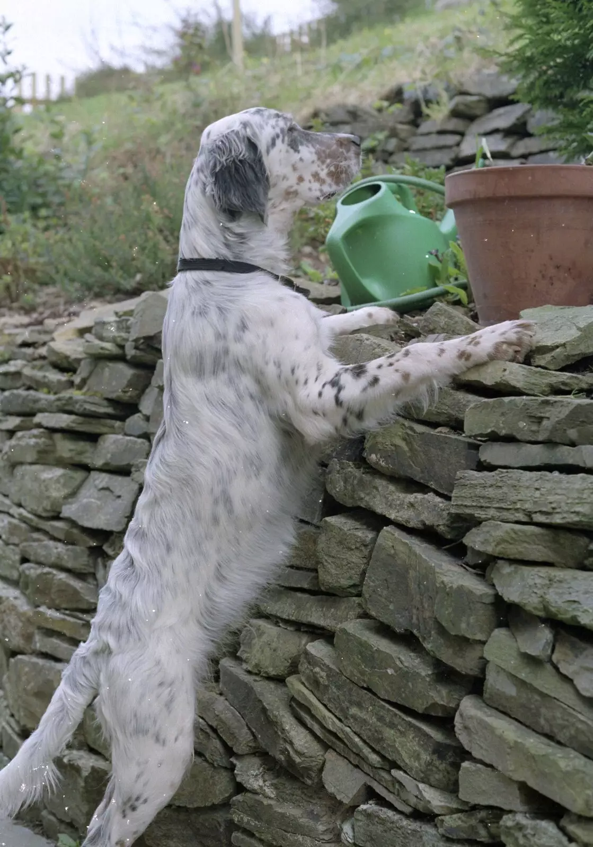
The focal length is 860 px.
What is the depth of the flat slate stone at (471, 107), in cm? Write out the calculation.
Edges: (448, 106), (489, 109)
Actual size ≈ 29.8 cm
Apparent size = √((489 - 448)² + (109 - 106)²) = 41 px
Distance = focal length · actual size / apparent size = 860 · 29.8 / 41 = 625.1 cm
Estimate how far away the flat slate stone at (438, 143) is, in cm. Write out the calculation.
Edges: (408, 144), (462, 138)
Actual size ≈ 39.9 cm
Apparent size = √((462 - 408)² + (144 - 138)²) = 54 px
Distance = focal length · actual size / apparent size = 860 · 39.9 / 54 = 635.4 cm
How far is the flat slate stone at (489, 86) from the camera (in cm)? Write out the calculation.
Edges: (466, 77), (515, 92)
Actual size ≈ 37.0 cm
Apparent size = √((515 - 466)² + (92 - 77)²) = 51 px
Distance = focal length · actual size / apparent size = 860 · 37.0 / 51 = 623.9 cm
